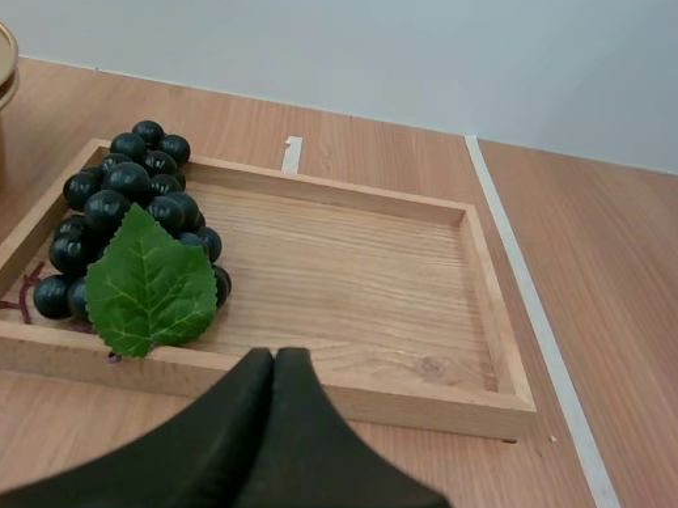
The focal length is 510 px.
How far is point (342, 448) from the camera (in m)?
0.070
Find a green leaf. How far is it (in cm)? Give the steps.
Pixel: (149, 291)
Endpoints: (97, 261), (206, 330)
Apparent span = √((206 - 97)² + (330 - 261)²) = 129 px
Actual span ≈ 5.4 cm
Distance = focal length × actual span / apparent span = 510 × 5.4 / 129 = 21.3 cm
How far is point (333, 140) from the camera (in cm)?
43.7
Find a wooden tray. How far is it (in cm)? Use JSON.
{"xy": [344, 261], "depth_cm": 30.8}
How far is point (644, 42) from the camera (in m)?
0.432
